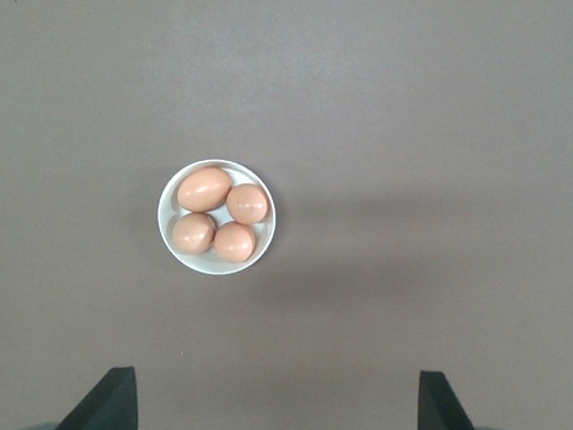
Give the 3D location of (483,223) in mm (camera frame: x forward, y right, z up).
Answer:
(530, 222, -10)

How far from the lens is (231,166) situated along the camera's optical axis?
50.2 cm

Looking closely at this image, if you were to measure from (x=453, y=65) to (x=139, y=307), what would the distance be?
0.441m

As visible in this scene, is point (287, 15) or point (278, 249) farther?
point (278, 249)

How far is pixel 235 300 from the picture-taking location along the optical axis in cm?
55.6

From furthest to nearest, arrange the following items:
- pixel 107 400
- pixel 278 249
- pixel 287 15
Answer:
1. pixel 278 249
2. pixel 287 15
3. pixel 107 400

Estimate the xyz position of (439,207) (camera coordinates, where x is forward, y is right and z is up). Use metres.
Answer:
(0.528, 0.172, 0.008)

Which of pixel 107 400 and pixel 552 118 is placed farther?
pixel 552 118

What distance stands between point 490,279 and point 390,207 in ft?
0.480

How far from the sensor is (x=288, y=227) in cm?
53.8

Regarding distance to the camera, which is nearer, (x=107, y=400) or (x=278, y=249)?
(x=107, y=400)

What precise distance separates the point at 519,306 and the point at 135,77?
19.73 inches

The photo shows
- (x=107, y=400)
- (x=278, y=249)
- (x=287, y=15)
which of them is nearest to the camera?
(x=107, y=400)

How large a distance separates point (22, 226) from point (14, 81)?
0.515 feet

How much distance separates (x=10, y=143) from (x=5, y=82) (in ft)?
0.210

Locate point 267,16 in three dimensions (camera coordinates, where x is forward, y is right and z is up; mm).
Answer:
(497, -20, 207)

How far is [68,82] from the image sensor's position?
0.517 metres

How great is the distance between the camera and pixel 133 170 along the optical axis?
53.2 cm

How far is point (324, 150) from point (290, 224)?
9.0 cm

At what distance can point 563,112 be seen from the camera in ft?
1.651

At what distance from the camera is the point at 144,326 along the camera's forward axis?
566 millimetres

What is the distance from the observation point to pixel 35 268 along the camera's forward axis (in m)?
0.557

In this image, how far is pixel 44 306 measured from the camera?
0.565 meters
